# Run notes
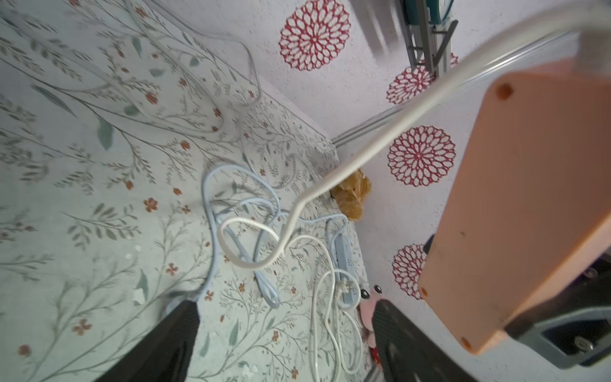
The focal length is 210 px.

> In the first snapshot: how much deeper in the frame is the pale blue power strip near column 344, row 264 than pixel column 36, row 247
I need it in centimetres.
40.2 cm
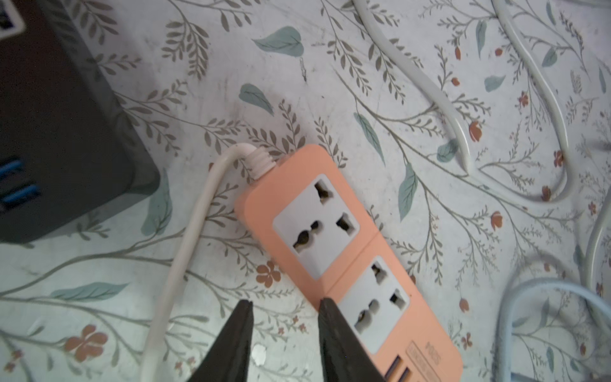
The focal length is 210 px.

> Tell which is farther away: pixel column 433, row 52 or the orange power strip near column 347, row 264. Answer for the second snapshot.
pixel column 433, row 52
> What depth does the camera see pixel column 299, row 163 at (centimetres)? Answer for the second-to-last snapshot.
56.3 cm
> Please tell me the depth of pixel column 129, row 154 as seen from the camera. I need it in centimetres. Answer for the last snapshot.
8.2 cm
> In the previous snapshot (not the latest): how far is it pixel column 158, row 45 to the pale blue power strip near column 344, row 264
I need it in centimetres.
59.0 cm
